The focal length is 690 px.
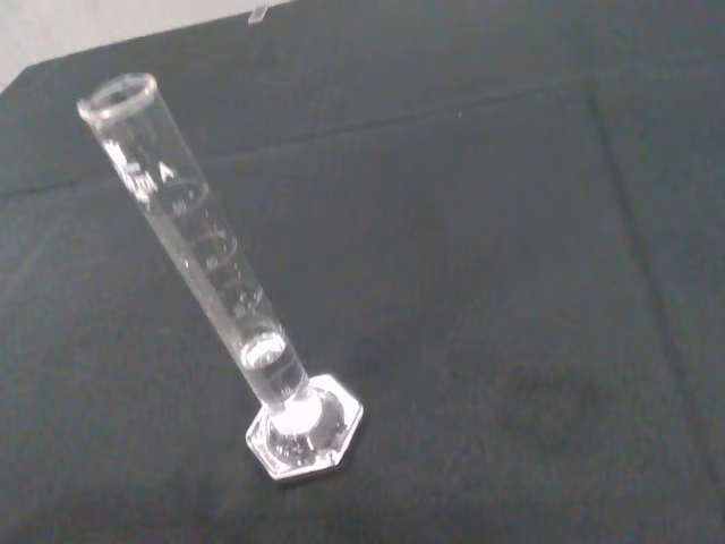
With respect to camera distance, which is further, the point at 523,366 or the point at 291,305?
the point at 291,305

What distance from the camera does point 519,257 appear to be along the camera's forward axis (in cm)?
41.3

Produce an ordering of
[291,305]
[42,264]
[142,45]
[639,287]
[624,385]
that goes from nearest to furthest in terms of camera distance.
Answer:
[624,385], [639,287], [291,305], [42,264], [142,45]

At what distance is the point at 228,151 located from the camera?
60.8 cm

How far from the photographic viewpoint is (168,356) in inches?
16.93

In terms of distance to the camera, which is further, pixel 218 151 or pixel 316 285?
pixel 218 151

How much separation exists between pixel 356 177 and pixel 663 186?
0.701 ft

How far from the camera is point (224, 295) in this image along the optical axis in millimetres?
282

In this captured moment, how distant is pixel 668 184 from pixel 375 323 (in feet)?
0.66

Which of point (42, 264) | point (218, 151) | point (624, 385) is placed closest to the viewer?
point (624, 385)

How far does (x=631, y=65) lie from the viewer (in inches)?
21.20

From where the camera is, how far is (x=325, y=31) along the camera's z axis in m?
0.75

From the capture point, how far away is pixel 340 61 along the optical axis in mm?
684

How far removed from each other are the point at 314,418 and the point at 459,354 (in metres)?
0.09

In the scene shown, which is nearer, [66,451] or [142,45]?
[66,451]

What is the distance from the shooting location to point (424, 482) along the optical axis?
32.0 centimetres

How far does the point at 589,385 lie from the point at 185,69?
60.5 centimetres

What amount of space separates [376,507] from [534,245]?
0.611 ft

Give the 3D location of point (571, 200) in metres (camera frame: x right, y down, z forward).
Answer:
(0.130, -0.046, 0.439)

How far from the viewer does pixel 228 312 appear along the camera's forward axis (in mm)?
289

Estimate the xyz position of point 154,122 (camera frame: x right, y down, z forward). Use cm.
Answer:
(-7.1, -5.1, 23.5)

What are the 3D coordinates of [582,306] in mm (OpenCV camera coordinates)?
(117, 18, 373)

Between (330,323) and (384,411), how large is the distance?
7.8 centimetres
